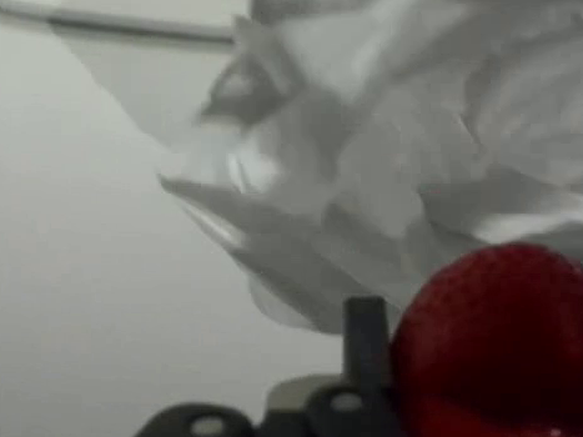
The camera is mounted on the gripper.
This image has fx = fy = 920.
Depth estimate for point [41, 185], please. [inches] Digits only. 14.6
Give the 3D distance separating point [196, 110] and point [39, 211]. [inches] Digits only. 3.4
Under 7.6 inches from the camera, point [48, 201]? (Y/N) N.
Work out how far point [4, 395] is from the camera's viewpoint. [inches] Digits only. 18.1
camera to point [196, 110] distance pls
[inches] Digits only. 13.3
